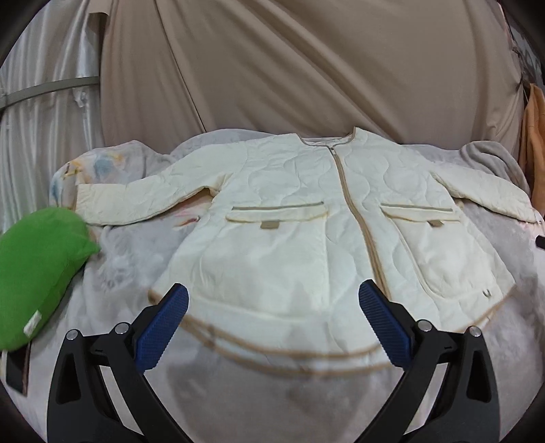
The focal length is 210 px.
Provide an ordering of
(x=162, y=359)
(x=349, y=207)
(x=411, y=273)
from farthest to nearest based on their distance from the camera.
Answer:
1. (x=349, y=207)
2. (x=411, y=273)
3. (x=162, y=359)

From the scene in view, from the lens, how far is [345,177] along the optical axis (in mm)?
400

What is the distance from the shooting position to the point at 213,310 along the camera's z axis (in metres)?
0.196

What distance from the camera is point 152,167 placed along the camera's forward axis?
0.582 meters

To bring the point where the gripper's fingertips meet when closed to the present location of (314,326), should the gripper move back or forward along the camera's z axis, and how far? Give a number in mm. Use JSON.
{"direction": "forward", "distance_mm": 42}

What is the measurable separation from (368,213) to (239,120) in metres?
0.469

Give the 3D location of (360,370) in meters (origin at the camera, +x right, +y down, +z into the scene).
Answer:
(0.079, 0.132, 0.139)

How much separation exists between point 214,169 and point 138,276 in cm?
27.0

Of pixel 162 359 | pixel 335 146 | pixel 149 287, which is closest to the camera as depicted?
pixel 162 359

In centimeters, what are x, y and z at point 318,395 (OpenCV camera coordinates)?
(4.0, 14.8, 13.1)

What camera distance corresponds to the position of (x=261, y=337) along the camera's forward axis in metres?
0.171

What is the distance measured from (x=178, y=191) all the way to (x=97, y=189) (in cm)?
27.1

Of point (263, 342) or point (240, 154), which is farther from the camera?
point (240, 154)

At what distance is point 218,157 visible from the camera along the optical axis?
18.28 inches

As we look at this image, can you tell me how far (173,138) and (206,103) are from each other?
17.3cm

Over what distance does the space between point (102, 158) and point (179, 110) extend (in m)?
0.287

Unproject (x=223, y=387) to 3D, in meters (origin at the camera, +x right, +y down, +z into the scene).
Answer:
(-0.044, 0.150, 0.142)

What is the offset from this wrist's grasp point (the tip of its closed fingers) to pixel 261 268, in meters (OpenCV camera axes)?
(-0.011, 0.017, 0.100)

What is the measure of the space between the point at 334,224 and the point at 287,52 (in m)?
0.472

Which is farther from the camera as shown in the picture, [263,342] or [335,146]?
[335,146]

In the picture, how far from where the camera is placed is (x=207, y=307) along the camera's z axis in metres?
0.199

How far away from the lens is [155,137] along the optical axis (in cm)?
61.2

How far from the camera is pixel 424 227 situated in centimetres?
25.8

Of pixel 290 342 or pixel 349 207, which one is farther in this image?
pixel 349 207

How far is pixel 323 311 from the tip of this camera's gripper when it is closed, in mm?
89

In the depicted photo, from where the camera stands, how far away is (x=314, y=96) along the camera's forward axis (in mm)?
503

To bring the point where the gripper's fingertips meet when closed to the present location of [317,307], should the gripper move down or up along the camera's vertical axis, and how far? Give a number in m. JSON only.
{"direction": "down", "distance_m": 0.048}
